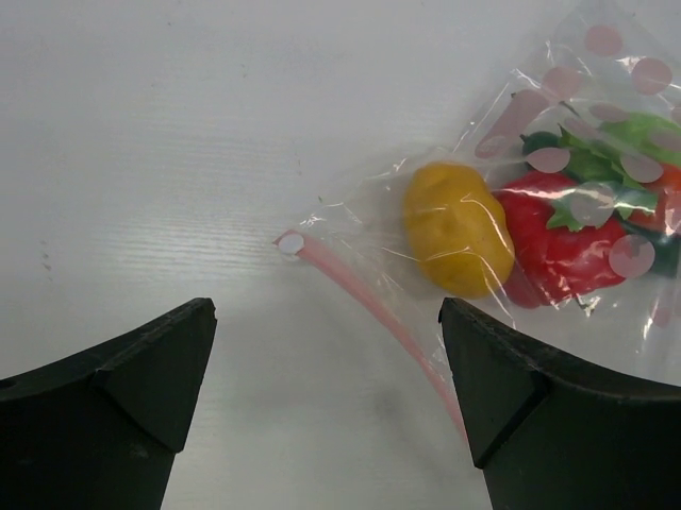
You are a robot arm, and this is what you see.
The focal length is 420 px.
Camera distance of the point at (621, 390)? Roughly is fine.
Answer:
7 centimeters.
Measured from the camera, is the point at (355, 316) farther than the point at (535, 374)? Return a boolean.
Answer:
True
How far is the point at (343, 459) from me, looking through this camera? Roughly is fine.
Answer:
29 centimeters.
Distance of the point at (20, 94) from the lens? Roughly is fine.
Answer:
27 centimeters.
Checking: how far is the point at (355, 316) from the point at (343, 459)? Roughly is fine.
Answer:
10 centimeters.
